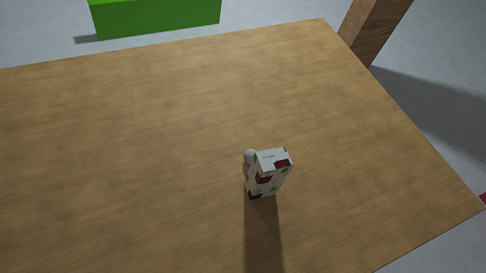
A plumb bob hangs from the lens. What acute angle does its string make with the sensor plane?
approximately 55 deg
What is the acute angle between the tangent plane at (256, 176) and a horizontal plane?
approximately 90 deg
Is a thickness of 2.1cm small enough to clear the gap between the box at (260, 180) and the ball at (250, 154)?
yes
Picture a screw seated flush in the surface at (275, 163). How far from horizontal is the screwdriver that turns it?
approximately 90 deg
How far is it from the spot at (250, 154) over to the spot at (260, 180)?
approximately 13.3cm
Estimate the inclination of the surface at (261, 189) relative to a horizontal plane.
approximately 90 deg
